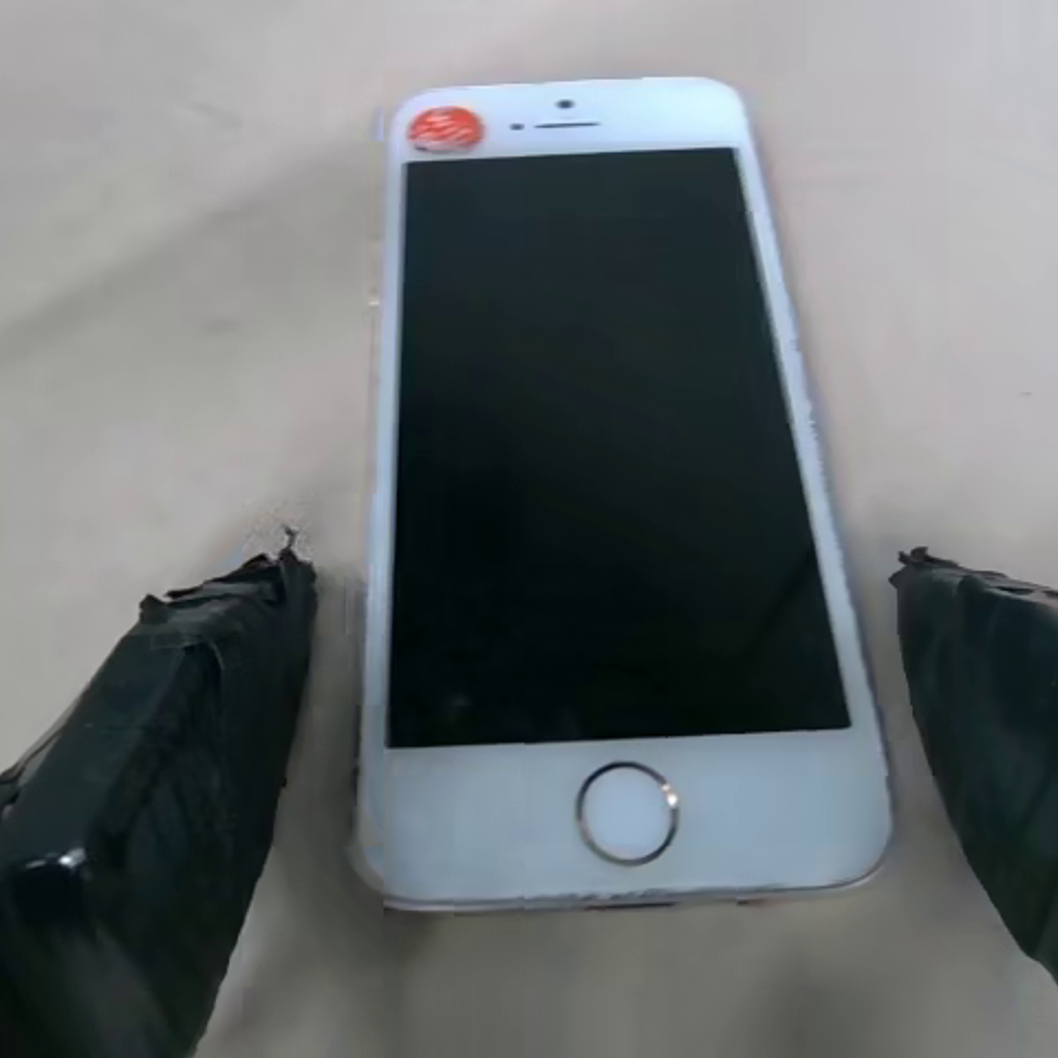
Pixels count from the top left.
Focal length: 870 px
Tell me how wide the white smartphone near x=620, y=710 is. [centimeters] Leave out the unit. 5.4
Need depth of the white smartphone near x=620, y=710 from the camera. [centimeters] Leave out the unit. 9.1
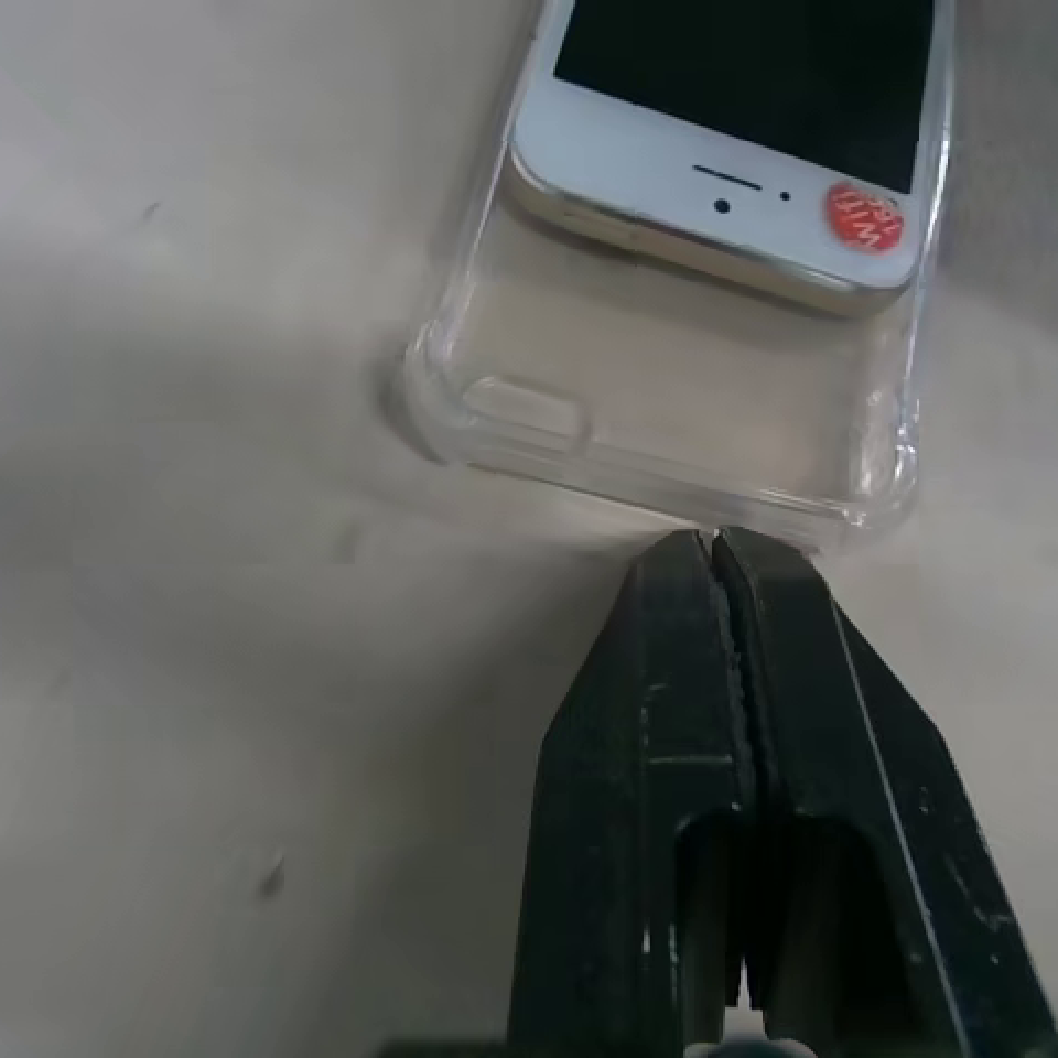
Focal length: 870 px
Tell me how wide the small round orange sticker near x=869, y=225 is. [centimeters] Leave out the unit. 1.1
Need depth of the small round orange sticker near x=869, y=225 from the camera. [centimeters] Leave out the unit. 11.2
